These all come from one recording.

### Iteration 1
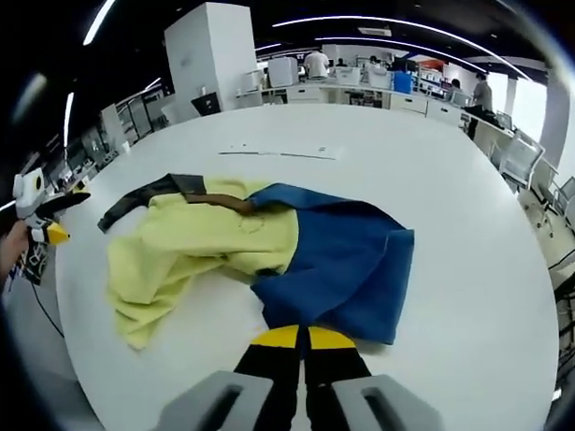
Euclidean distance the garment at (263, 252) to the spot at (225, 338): 8.9 centimeters.
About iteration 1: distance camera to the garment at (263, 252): 18.7 centimeters.

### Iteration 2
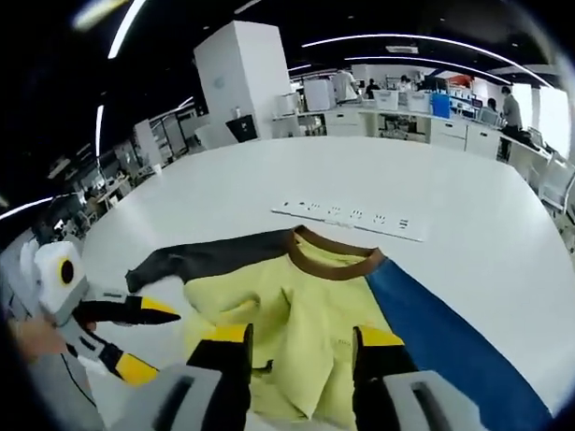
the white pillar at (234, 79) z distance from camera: 220.8 centimeters.

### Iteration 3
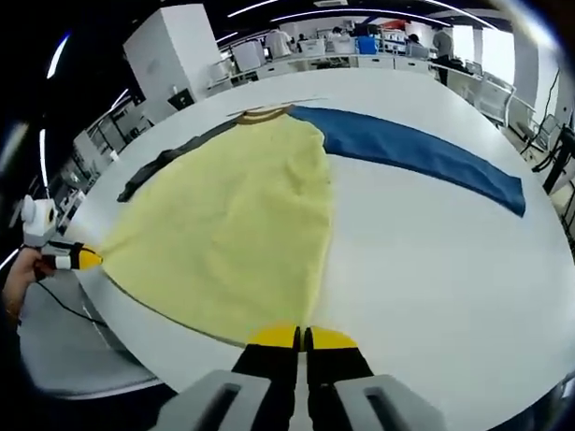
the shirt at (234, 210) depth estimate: 20.7 centimeters.
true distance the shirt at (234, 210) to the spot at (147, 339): 17.3 centimeters.

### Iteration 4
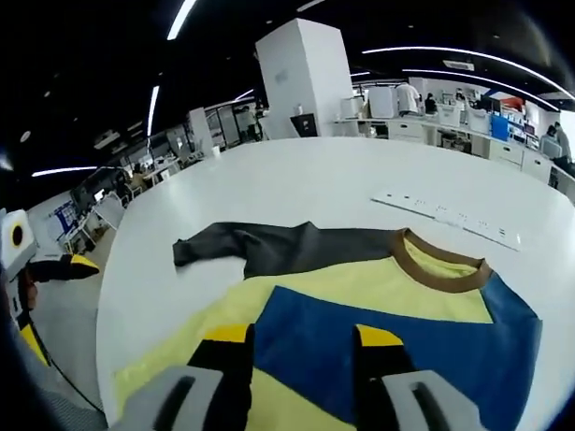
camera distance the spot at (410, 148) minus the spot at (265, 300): 42.5 centimeters.
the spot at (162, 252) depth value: 35.3 centimeters.
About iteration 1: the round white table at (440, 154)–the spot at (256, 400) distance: 54.8 centimeters.
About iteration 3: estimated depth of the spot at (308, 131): 29.7 centimeters.
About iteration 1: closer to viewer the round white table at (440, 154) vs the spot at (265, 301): The spot at (265, 301).
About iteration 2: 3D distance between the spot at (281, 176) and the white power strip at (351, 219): 28.7 centimeters.
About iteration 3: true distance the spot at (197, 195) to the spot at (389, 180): 24.3 centimeters.
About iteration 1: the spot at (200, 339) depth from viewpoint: 14.2 centimeters.
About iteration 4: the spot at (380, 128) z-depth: 326.5 centimeters.
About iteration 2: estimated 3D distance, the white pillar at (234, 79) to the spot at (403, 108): 217.6 centimeters.
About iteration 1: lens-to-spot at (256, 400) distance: 4.1 centimeters.
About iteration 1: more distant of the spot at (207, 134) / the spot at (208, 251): The spot at (207, 134).
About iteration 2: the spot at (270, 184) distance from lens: 52.6 centimeters.
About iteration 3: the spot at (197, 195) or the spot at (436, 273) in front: The spot at (436, 273).
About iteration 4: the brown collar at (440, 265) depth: 17.1 centimeters.
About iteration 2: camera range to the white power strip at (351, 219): 32.8 centimeters.
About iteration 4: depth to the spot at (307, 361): 12.9 centimeters.
